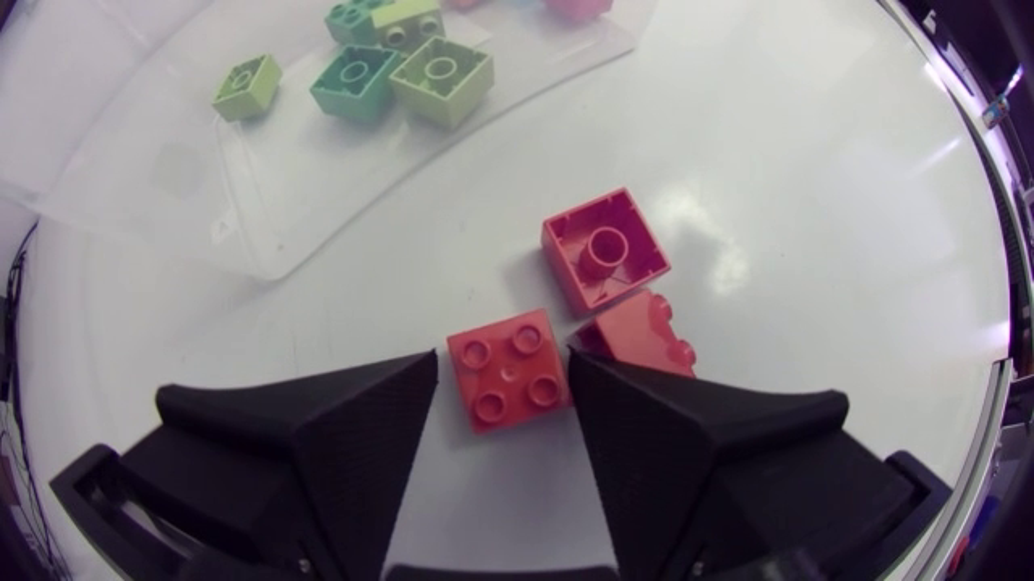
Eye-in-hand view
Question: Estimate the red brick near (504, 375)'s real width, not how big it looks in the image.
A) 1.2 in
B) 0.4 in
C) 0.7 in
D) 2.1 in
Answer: A

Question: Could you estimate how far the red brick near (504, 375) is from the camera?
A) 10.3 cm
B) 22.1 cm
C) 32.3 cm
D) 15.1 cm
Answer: A

